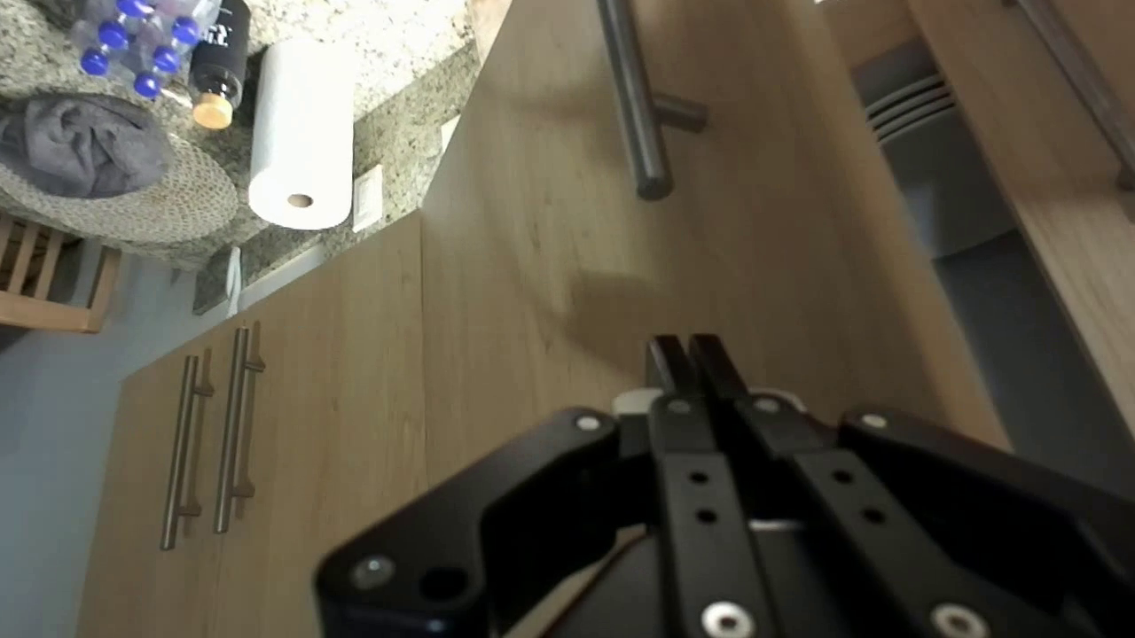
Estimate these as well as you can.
approx. length of the paper towel roll ... 31.5 cm.
